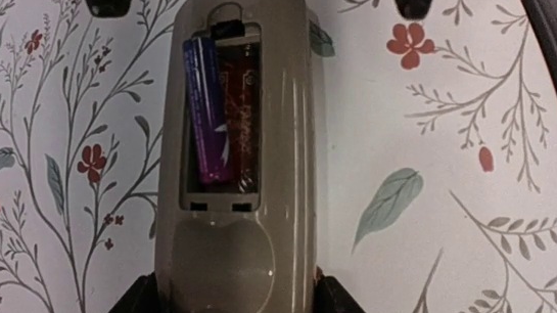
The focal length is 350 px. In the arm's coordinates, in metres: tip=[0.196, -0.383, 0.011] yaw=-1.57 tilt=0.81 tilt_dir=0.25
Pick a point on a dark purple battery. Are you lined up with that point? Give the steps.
Dark purple battery: pixel (201, 69)
Where the gripper would land if lowered straight down: (237, 292)
Gap right in the image ≈ -0.007 m
Gap up in the image ≈ 0.065 m
Image right, in the arm's axes = (cos(yaw), sin(yaw)) = (cos(-1.57), sin(-1.57)) = (0.001, -1.000)
Image up, in the arm's axes = (-sin(yaw), cos(yaw)) = (1.000, 0.001)
Move = gap right * image right + gap up * image up = -0.007 * (0.001, -1.000) + 0.065 * (1.000, 0.001) = (0.065, 0.007) m
Goal = tip + move = (0.196, -0.383) + (0.065, 0.007) = (0.261, -0.376) m
Length of the move = sqrt(0.065^2 + 0.007^2) = 0.065 m
Lined up (within 0.02 m)? 0.065 >= 0.02, so no
